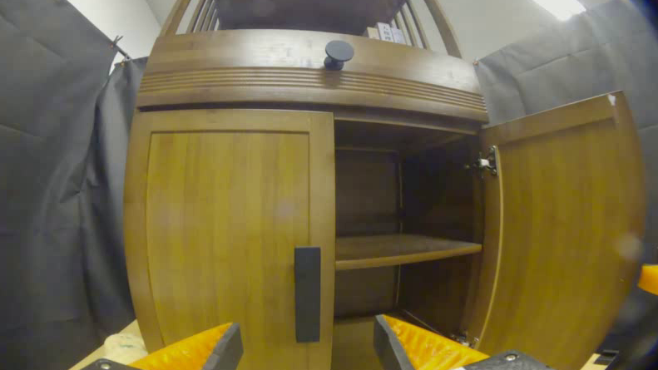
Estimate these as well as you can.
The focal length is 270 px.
Depth-wise, the point at x=93, y=72 or the shoe cabinet at x=308, y=83: which comes first? -> The shoe cabinet at x=308, y=83, I think.
Please report the distance between the lens and the point at x=130, y=113. -> Close to 0.883 m.
the camera and the point at x=275, y=322 less than 0.75 m apart? -> yes
What's the 3D distance the point at x=274, y=122 to the shoe cabinet at x=308, y=83? -> Just about 0.078 m.
The point at x=301, y=242 from the point at x=259, y=61, distance? -> Around 0.281 m.
How far is the point at x=274, y=122 from where the picture was taken? -> I'd say 0.321 m.
What's the distance to the point at x=259, y=61 from the camera position? -> Maybe 0.319 m.
